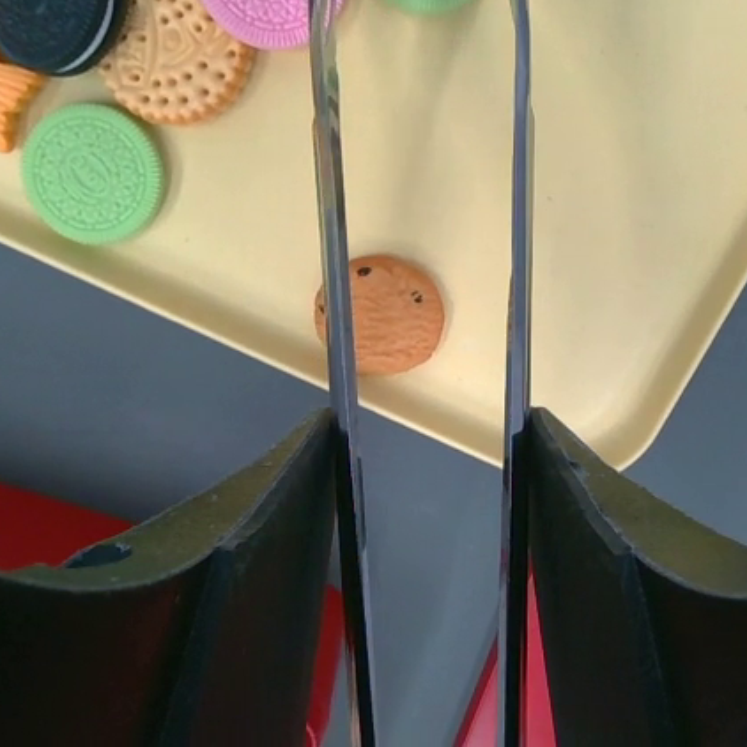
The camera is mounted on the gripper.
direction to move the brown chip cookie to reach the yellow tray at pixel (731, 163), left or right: right
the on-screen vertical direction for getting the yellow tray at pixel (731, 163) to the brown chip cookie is down
